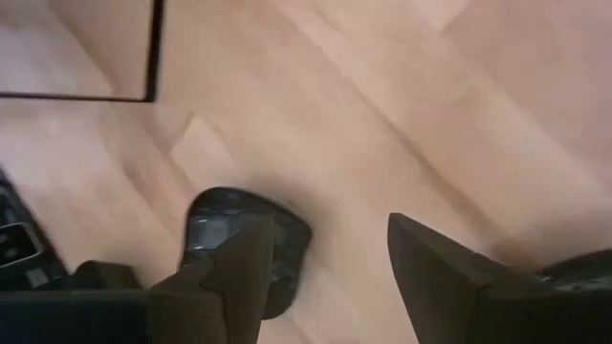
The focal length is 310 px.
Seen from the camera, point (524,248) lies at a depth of 0.151 metres.
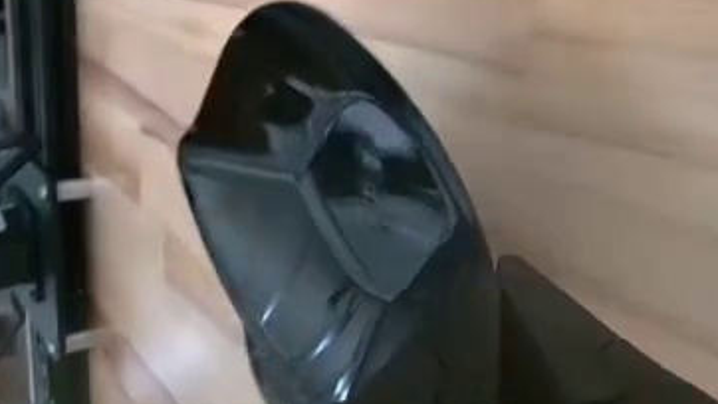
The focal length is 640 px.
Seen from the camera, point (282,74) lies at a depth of 0.129 metres.
